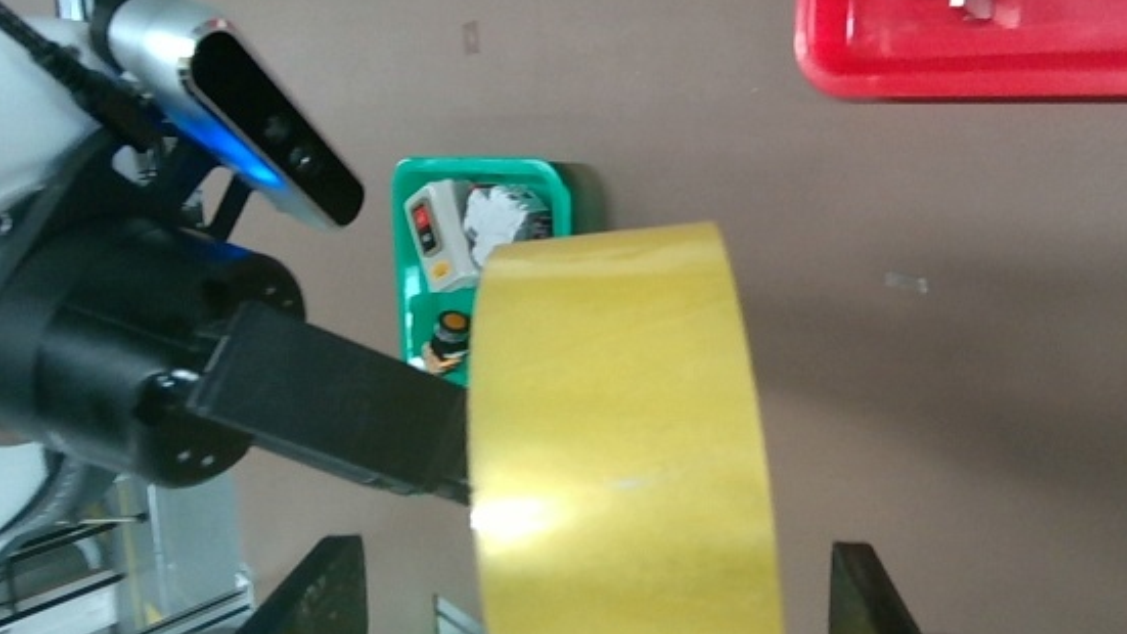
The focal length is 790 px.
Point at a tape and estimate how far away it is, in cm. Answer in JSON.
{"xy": [622, 522], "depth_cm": 13.3}
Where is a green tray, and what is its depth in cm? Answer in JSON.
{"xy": [418, 303], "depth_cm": 82.3}
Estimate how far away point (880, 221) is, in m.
0.519
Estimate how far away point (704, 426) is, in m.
0.136
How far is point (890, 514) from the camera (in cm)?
54.4
